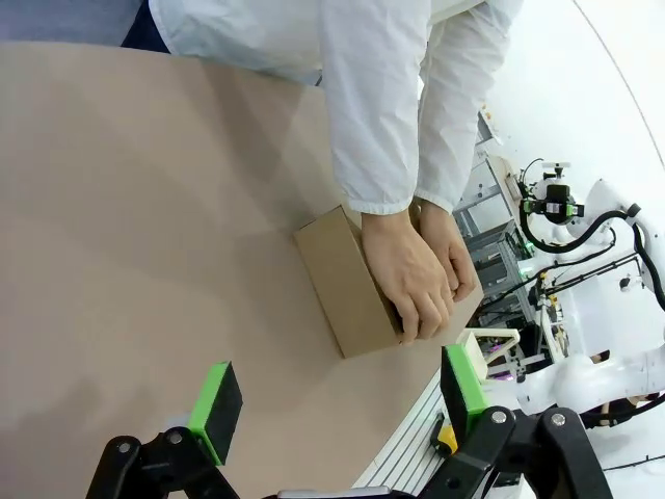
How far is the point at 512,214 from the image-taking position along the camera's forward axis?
87.50 inches

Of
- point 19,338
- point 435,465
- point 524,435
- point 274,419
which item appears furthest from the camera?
point 435,465

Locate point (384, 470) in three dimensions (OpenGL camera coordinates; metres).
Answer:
(0.103, -0.425, -0.660)

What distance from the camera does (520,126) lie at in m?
3.434

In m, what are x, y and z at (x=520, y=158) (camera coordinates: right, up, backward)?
(1.950, 1.010, -3.523)

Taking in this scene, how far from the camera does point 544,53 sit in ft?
10.053

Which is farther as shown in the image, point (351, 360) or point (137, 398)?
point (351, 360)

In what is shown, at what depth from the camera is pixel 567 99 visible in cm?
310.2

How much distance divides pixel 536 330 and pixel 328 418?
2.610 m

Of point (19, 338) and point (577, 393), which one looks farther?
point (577, 393)

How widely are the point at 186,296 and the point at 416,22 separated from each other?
0.359 m

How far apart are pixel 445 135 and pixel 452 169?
5.3 centimetres

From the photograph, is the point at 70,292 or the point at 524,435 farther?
the point at 70,292

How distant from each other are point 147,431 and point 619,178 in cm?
426.3

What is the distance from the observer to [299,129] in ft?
1.934

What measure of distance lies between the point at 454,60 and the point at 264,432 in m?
0.570

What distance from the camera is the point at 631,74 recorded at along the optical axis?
2.657 metres

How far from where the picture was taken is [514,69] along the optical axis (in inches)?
129.00

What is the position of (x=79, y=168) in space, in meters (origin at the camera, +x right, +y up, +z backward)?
(-0.230, 0.079, -0.283)

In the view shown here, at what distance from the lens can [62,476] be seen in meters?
0.187

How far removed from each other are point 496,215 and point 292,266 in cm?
364.4

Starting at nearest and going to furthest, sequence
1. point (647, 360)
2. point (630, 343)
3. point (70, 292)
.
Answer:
point (70, 292)
point (647, 360)
point (630, 343)

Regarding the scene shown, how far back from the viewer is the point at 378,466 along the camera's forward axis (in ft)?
2.135
